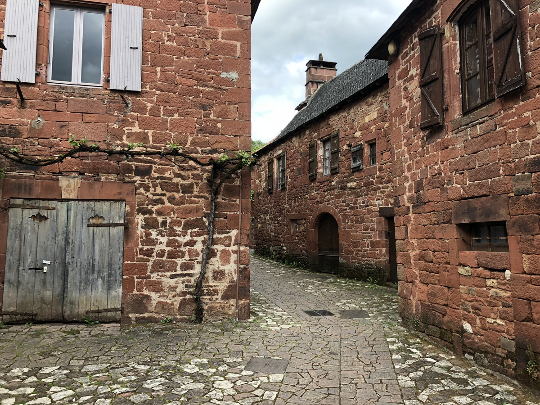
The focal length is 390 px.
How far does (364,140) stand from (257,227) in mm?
9226

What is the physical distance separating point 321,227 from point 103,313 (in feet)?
28.4

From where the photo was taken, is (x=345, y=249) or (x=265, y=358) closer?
(x=265, y=358)

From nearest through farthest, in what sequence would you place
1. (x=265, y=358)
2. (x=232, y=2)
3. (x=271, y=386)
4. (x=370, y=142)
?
(x=271, y=386) → (x=265, y=358) → (x=232, y=2) → (x=370, y=142)

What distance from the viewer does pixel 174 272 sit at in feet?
19.9

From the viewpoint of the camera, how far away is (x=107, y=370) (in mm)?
4125

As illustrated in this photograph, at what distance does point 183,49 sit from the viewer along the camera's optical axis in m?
6.33

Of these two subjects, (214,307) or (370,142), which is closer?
(214,307)

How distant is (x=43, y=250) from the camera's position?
5766mm

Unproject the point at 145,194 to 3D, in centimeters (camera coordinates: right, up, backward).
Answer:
(-193, 12, -606)

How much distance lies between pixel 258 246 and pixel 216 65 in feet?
43.6

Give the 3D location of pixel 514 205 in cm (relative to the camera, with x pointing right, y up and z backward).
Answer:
(246, -3, -393)

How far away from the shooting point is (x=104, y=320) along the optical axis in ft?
19.4

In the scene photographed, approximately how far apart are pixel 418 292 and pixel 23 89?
650 cm

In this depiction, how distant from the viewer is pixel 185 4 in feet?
21.0

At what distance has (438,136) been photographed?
5.23 meters

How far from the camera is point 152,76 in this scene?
20.3ft

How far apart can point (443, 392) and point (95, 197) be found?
5.16 metres

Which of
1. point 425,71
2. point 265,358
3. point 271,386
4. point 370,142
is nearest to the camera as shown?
point 271,386

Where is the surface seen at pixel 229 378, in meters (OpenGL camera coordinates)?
(-0.41, -1.79, -3.98)

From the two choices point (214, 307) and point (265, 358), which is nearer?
point (265, 358)

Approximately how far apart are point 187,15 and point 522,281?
5982mm

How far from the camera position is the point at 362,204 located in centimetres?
1106
